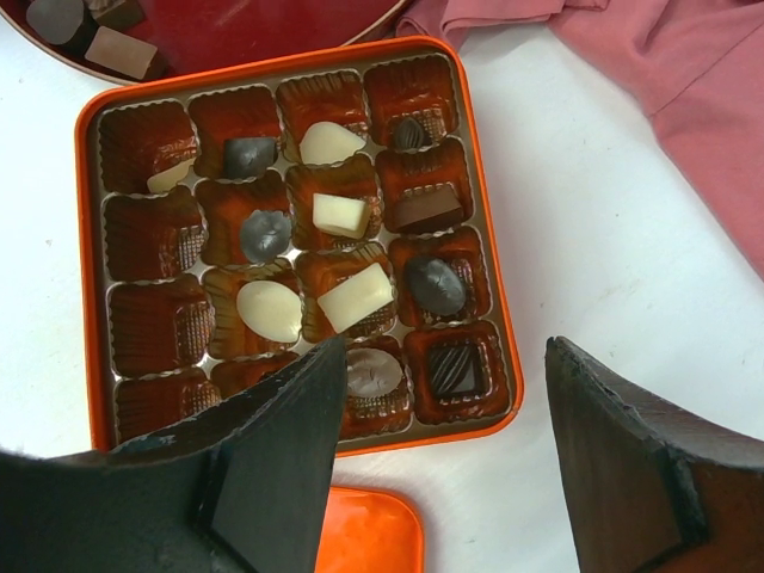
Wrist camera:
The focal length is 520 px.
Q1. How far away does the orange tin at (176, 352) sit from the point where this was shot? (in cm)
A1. 26.8cm

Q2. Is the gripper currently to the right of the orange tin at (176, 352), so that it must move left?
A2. yes

